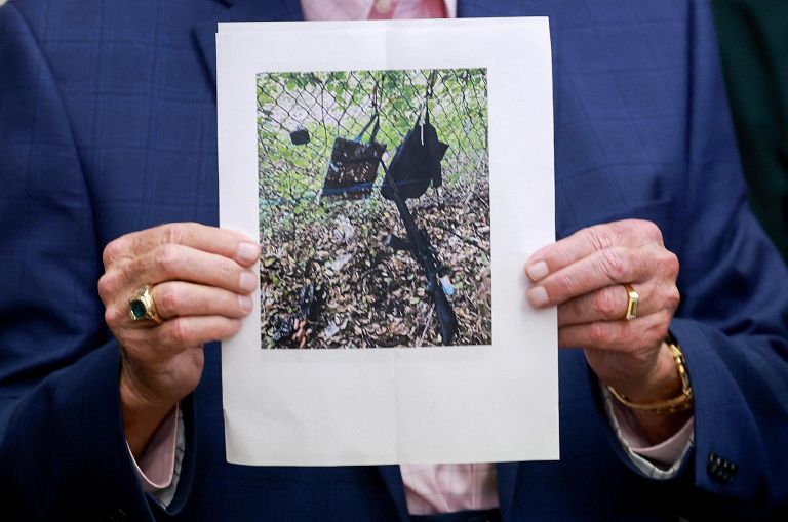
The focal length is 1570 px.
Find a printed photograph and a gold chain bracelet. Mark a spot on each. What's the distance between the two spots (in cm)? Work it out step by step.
Printed photograph: at (373, 208), depth ≈ 98.2 cm
Gold chain bracelet: at (667, 403), depth ≈ 106.6 cm
Offset across the image ≈ 23.7 cm
Depth offset = 106.6 − 98.2 = 8.4 cm
Distance = √(offset across the image² + depth offset²) = √(23.7² + 8.4²) = 25.1 cm
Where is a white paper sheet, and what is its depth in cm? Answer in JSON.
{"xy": [423, 375], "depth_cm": 99.2}
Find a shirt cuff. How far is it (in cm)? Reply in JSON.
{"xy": [640, 446], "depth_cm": 109.6}
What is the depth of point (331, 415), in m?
0.99
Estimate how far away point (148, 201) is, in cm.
112.3
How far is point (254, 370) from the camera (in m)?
0.98
